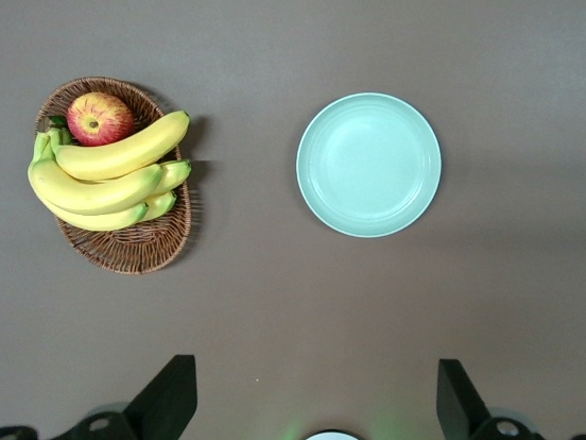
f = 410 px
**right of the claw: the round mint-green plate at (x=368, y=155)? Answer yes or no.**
yes

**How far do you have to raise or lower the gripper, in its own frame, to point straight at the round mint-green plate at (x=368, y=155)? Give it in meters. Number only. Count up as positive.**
0.125

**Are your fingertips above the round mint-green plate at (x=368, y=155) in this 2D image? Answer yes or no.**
no

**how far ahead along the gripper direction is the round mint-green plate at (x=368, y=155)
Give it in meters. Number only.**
0.429

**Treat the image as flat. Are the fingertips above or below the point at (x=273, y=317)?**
below

